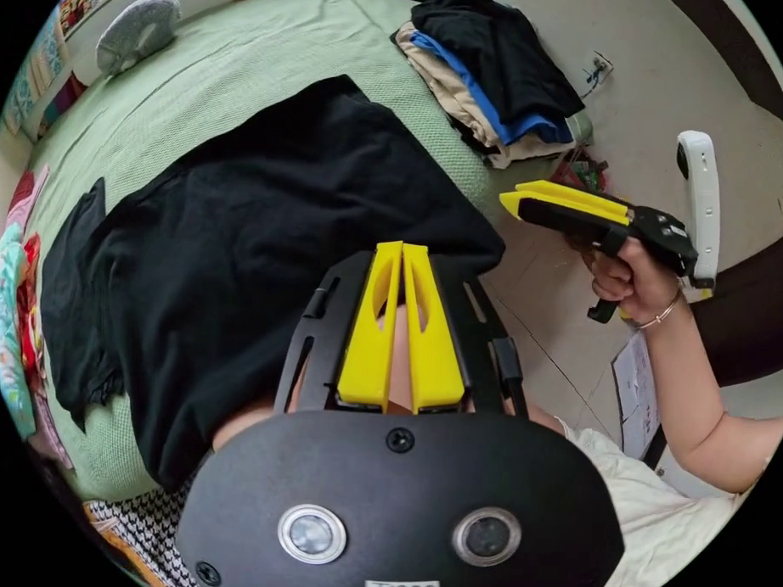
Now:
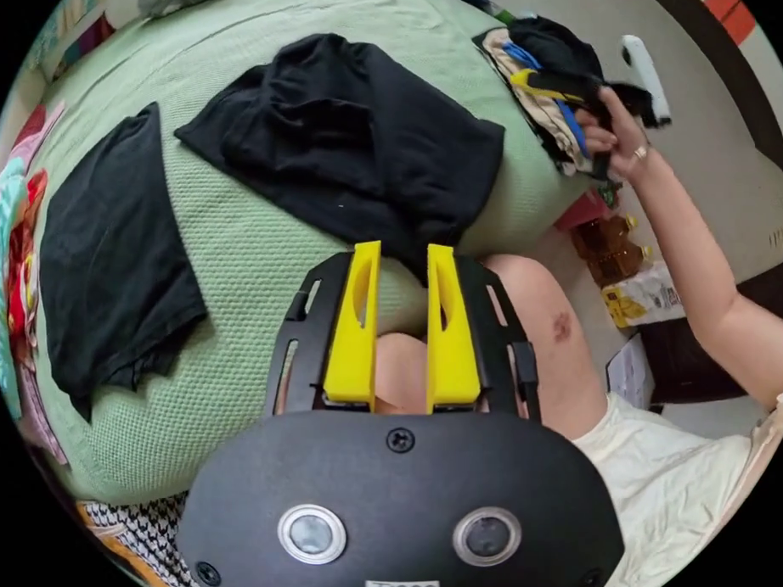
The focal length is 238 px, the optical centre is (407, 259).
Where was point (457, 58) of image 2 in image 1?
[365, 64]
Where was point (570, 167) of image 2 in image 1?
[499, 158]
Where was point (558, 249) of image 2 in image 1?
[543, 244]
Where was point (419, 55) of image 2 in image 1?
[319, 74]
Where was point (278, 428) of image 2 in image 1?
on the gripper
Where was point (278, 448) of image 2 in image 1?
on the gripper
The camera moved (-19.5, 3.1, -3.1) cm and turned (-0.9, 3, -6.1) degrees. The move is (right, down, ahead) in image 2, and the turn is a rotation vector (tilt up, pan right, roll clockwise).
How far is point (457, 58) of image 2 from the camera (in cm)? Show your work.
Same point in image 1: (365, 64)
Lens distortion: too large to triangulate
Estimated depth: about 46.0 cm
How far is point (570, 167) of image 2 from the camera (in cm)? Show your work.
Same point in image 1: (499, 158)
Lens distortion: too large to triangulate
Estimated depth: about 44.1 cm
